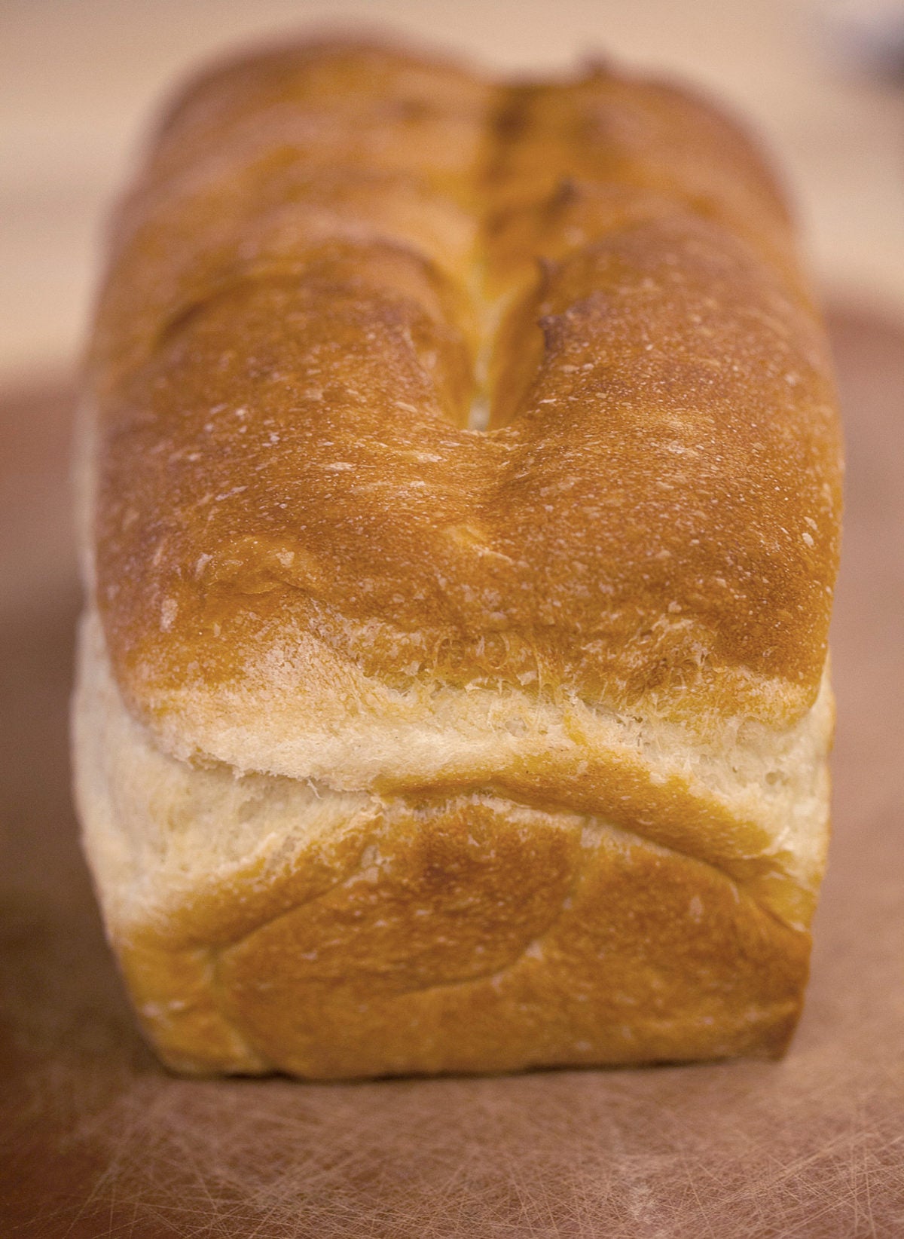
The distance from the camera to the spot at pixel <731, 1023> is 357 millimeters.
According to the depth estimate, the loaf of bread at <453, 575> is 327 millimeters from the camera.
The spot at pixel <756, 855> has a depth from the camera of 342 millimeters.
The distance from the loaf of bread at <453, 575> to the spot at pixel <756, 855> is 66 millimeters.
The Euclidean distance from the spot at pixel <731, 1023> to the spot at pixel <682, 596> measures 76 millimeters.
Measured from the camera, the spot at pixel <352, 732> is 330 millimeters away.
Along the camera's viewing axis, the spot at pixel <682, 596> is 328 millimeters out.
